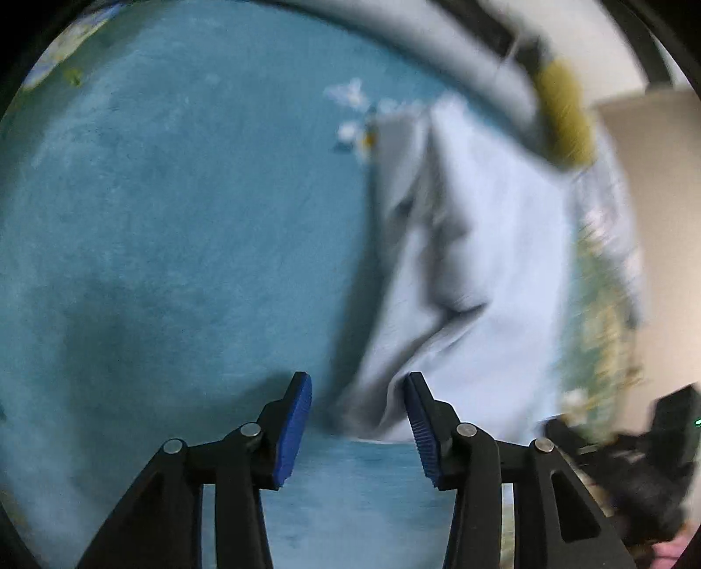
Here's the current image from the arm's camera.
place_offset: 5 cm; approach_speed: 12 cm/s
Prompt: What's the distance to point (434, 276) from the camera position? I need it in cm. Roughly is fine. Digits only.
Response: 12

Prompt: depth of the pale blue-white garment at pixel (477, 272)
I need it in cm. Roughly is fine. Digits only.
Response: 11

Prompt: Find the distance between point (238, 187) and the camera. I need it in cm. Roughly is fine. Digits only.
Response: 9

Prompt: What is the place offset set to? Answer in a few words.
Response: 5 cm

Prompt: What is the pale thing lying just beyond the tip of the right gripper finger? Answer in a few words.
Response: A crumpled pale cloth or garment.

Prompt: In this picture, how far from the camera is the teal bedspread at pixel (175, 219)? I need it in cm. Roughly is fine. Digits only.
Response: 8

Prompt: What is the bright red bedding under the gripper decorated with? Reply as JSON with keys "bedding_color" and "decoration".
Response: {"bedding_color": "teal blue, not red", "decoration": "flowers"}

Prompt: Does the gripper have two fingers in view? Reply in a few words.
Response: Yes, two fingers.

